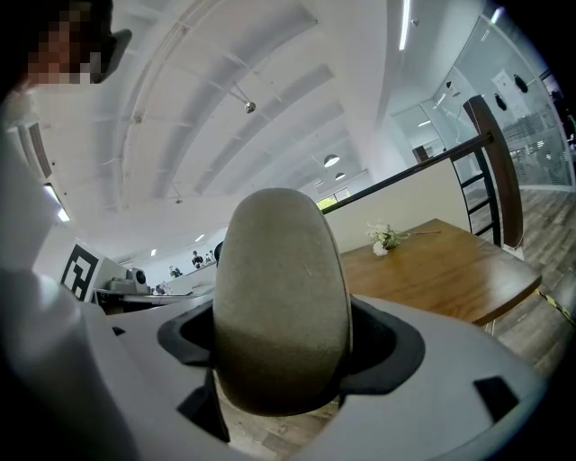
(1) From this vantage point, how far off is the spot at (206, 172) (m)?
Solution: Around 3.47 m
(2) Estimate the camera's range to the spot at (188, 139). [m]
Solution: Around 2.20 m
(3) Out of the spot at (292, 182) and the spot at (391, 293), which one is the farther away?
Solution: The spot at (292, 182)
